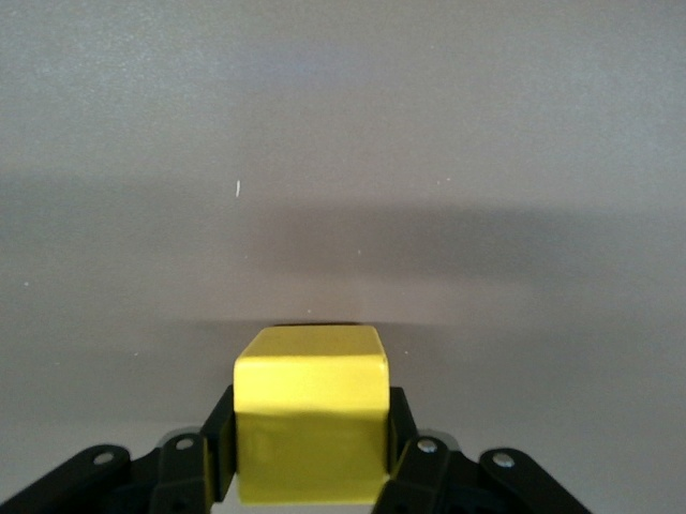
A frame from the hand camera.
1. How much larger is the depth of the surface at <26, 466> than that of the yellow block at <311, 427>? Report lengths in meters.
Close to 0.06 m.
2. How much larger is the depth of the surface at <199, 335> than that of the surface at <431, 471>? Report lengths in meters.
Close to 0.08 m.
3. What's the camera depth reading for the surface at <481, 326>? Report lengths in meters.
Estimated at 0.19 m.
